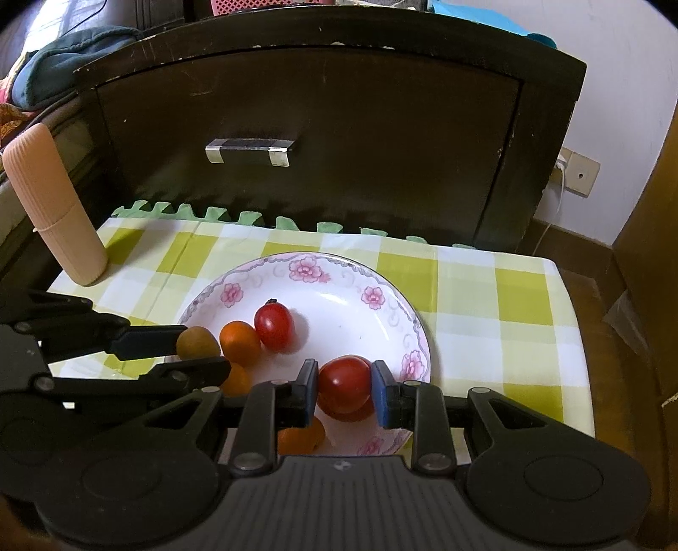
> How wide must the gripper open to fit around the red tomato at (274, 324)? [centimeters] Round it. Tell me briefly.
Looks like 3 cm.
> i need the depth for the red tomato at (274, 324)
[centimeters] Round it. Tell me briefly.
Depth: 22 cm.
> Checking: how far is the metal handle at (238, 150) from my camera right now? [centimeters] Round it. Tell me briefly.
I'd say 26 cm.
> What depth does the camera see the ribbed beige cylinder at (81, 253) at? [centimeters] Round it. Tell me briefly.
Around 25 cm.
